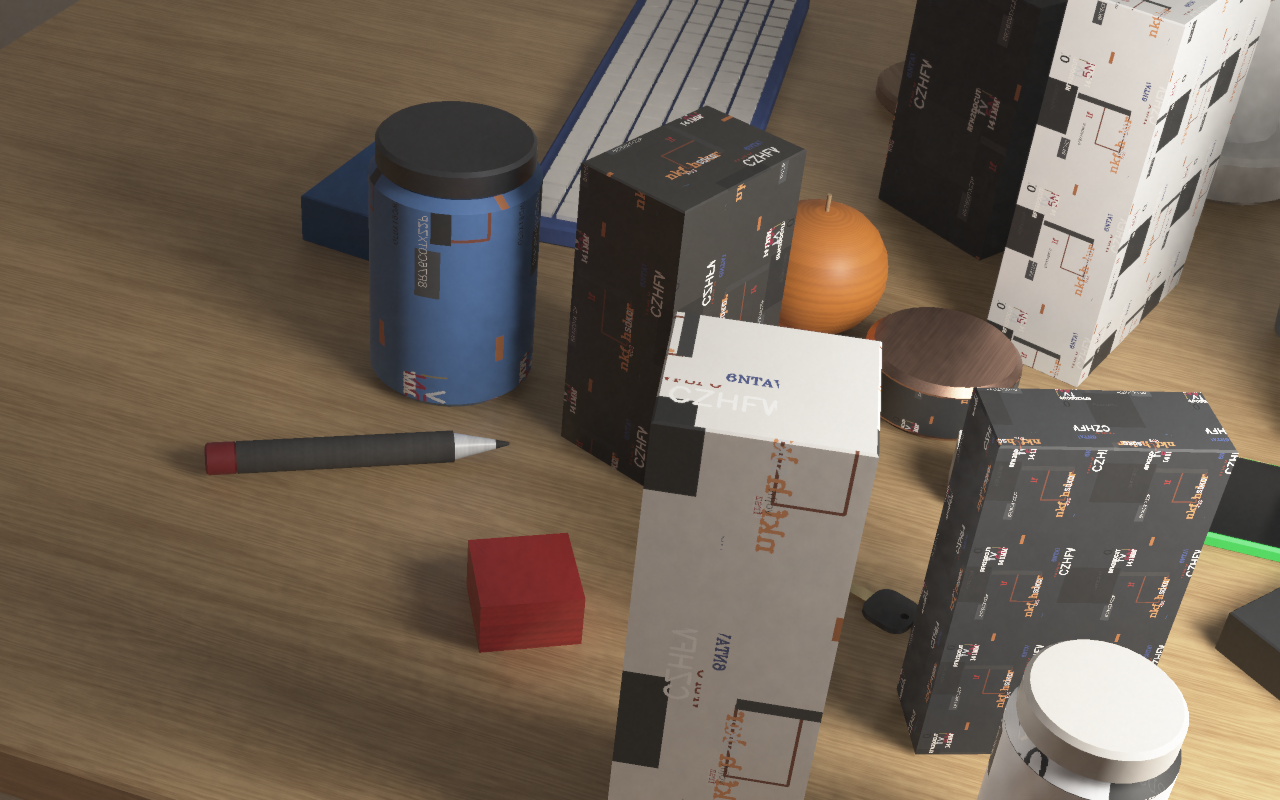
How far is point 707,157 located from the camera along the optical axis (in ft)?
2.50

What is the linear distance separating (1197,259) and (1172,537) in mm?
479

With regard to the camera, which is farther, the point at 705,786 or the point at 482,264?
the point at 482,264

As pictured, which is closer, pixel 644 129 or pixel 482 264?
pixel 482 264

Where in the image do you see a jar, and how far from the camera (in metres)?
(1088, 728), 0.547 metres

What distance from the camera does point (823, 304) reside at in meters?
0.90

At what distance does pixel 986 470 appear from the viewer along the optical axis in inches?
23.77

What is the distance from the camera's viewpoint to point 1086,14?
821 mm

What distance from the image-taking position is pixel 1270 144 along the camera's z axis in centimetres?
112.1

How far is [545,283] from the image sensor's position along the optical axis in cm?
96.1

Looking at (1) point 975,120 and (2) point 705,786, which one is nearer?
(2) point 705,786

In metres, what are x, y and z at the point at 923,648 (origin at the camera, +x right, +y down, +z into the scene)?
(0.118, 0.103, 0.678)

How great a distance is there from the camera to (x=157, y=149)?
1051mm

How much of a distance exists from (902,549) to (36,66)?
0.71 meters

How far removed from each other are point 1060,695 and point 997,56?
0.51 m

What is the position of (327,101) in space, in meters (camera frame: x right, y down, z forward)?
(-0.215, -0.206, 1.126)

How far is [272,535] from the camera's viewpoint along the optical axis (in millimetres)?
763

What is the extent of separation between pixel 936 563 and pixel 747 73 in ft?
1.98
